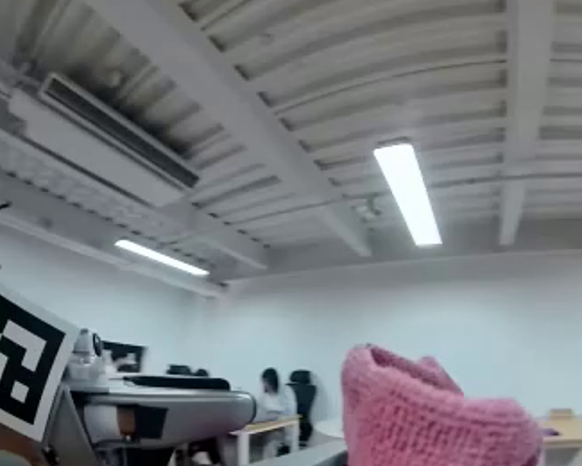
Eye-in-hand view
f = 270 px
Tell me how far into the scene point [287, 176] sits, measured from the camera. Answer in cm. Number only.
217.9
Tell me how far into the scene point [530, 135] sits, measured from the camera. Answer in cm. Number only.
130.4
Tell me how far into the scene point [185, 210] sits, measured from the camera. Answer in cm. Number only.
309.3
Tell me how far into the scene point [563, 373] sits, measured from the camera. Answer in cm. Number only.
135.4
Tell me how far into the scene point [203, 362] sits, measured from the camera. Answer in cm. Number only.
429.8
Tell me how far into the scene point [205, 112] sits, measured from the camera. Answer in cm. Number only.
212.9
